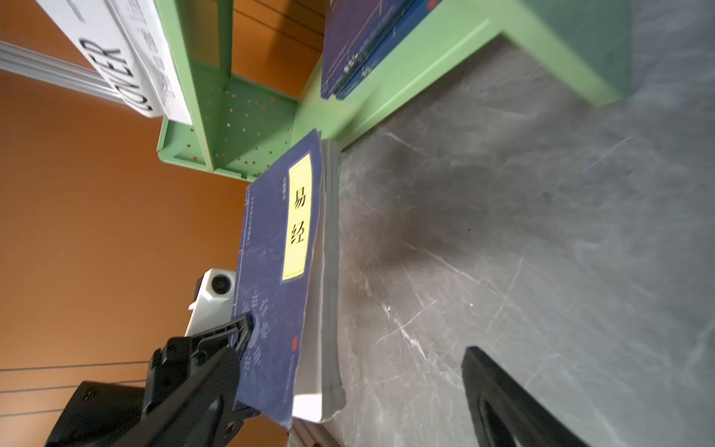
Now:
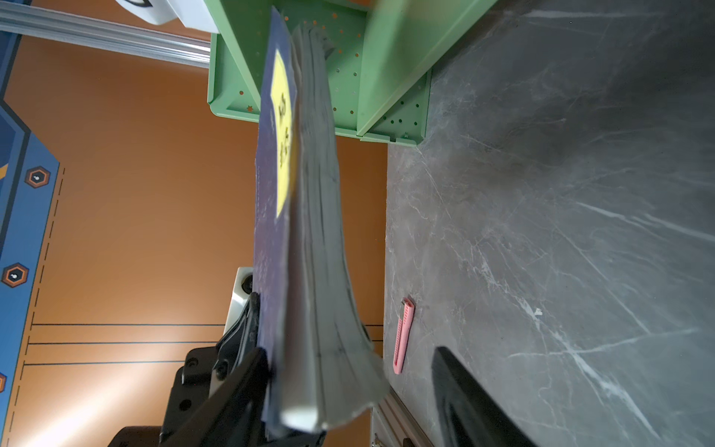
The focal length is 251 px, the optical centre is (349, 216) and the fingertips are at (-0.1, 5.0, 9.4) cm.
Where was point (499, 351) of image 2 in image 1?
[372, 340]
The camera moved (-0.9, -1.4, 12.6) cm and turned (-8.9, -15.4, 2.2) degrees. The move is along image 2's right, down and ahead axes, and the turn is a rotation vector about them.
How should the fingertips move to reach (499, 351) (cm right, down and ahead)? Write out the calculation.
In image 1: (372, 340)
Lens distortion: small
Corrected for the turn = (372, 340) rotated by (8.9, 15.4, -2.2) degrees = (444, 298)
Shift in x = 444 - 499 = -55 px
Pixels from centre = 444 - 349 = 95 px
Depth = (focal length * move right - pixels from centre * move ahead) / shift = (251 * (-0.9) - 95 * 12.6) / (-55) = (-225.9 - 1197) / (-55) = -1422.9 / (-55) = 25.9 cm
Right of the camera: about 15.5 cm
Down from the camera: about 12.9 cm
Offset = (right, down, depth) - fingertips = (15.5, 12.9, 25.9) - (-0.1, 5.0, 9.4) = (15.6, 7.9, 16.5) cm
Between the fingers? no
